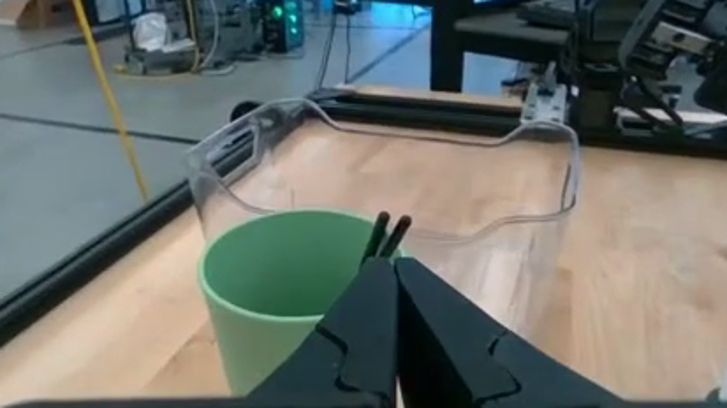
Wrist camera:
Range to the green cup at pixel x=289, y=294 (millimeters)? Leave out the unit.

277

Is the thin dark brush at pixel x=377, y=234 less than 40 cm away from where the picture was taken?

Yes.

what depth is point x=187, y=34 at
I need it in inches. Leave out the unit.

188.1

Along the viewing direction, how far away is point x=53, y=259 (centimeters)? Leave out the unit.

200.1

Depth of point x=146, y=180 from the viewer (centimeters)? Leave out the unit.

264.9

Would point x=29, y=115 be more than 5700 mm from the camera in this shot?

No.

